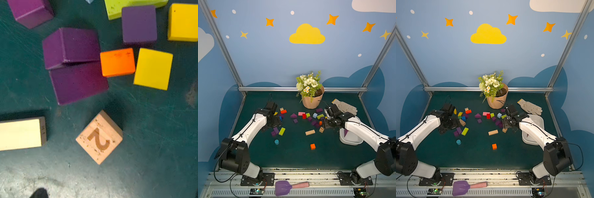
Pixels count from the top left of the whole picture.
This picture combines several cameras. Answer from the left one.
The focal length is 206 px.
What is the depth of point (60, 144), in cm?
20.9
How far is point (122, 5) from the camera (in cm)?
19.8
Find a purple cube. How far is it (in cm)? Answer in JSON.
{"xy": [138, 24], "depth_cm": 18.2}
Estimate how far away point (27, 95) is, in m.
0.21
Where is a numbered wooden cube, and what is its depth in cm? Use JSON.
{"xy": [99, 137], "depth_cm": 17.9}
